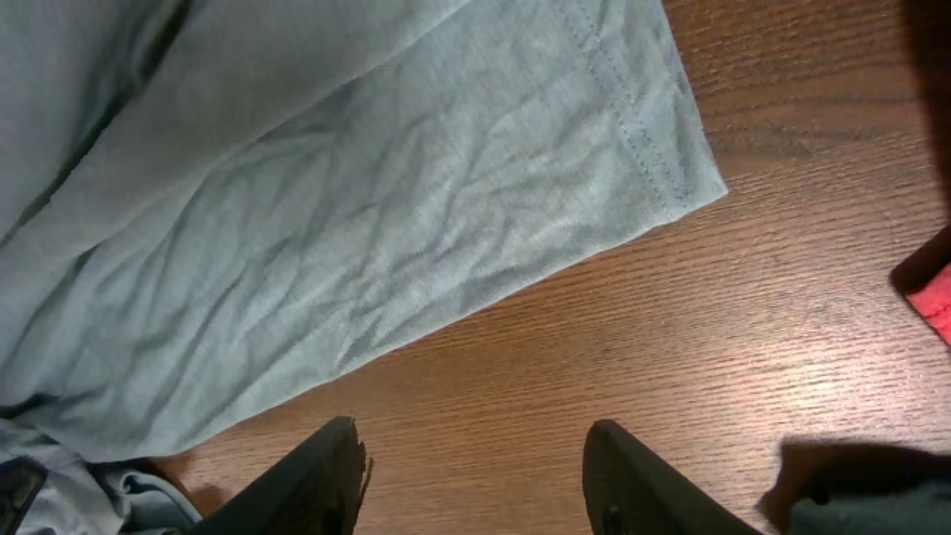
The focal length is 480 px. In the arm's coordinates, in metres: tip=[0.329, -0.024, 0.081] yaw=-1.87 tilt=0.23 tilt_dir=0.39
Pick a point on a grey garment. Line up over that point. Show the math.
Grey garment: pixel (367, 156)
Spot straight below the gripper: (507, 299)
Error right in the picture: about -0.053 m
Error up in the picture: about 0.052 m
Picture right, in the arm's axes = (cos(yaw), sin(yaw)) = (cos(-1.87), sin(-1.87)) = (-0.295, -0.956)
Picture up, in the arm's axes = (-sin(yaw), cos(yaw)) = (0.956, -0.295)
Move = error right * picture right + error up * picture up = -0.053 * (-0.295, -0.956) + 0.052 * (0.956, -0.295) = (0.065, 0.035) m
Goal = tip + move = (0.329, -0.024) + (0.065, 0.035) = (0.394, 0.011) m
Distance to move = sqrt(0.065^2 + 0.035^2) = 0.074 m
Lined up already (within 0.02 m)? 0.074 >= 0.02, so no
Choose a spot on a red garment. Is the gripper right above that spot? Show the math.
Red garment: pixel (929, 299)
Spot straight below the gripper: (507, 299)
Error right in the picture: about 0.135 m
Error up in the picture: about 0.009 m
Picture right, in the arm's axes = (cos(yaw), sin(yaw)) = (cos(-1.87), sin(-1.87)) = (-0.295, -0.956)
Picture up, in the arm's axes = (-sin(yaw), cos(yaw)) = (0.956, -0.295)
Move = error right * picture right + error up * picture up = 0.135 * (-0.295, -0.956) + 0.009 * (0.956, -0.295) = (-0.031, -0.132) m
Goal = tip + move = (0.329, -0.024) + (-0.031, -0.132) = (0.298, -0.156) m
Distance to move = sqrt((-0.031)^2 + (-0.132)^2) = 0.136 m
Lined up (within 0.02 m)? 0.136 >= 0.02, so no
